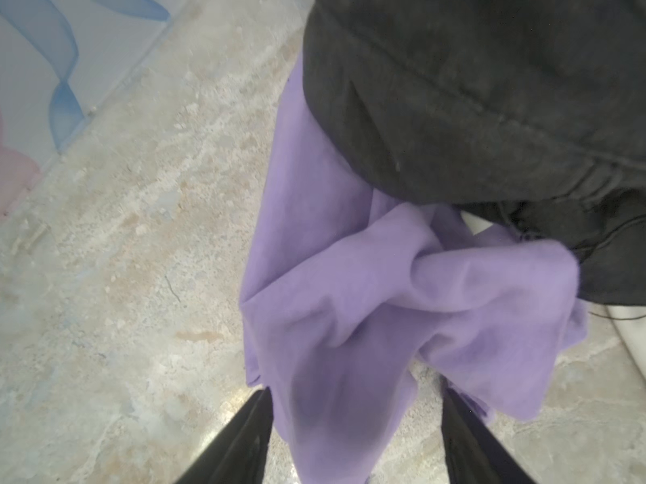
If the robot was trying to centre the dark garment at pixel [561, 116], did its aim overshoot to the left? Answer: yes
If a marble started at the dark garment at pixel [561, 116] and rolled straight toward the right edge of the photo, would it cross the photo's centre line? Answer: no
